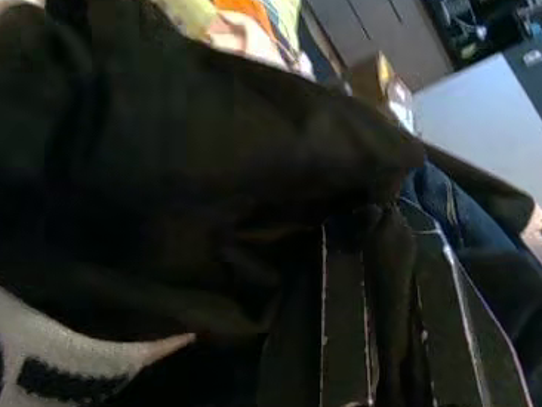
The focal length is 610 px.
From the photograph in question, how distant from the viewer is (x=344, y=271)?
8.1 cm

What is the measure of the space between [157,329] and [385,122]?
47mm

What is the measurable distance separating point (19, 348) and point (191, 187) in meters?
0.04

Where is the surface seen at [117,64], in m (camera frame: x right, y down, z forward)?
(-0.021, -0.019, 0.085)

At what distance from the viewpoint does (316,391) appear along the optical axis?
0.07 m

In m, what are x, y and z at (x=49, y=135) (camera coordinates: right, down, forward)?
(-0.029, -0.009, 0.083)

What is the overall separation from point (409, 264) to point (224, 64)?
0.135 ft

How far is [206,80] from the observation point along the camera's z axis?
90mm

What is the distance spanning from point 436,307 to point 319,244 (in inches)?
0.77

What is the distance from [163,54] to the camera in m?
0.09

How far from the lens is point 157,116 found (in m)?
0.08

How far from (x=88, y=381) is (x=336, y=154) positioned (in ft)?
0.17

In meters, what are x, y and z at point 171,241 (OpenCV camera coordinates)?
(-0.014, 0.005, 0.091)

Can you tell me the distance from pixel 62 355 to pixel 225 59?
0.05 meters

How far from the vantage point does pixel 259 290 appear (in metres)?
0.10

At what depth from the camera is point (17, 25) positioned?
0.09m

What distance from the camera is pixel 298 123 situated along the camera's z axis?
0.09 m

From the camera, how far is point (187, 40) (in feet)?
0.31
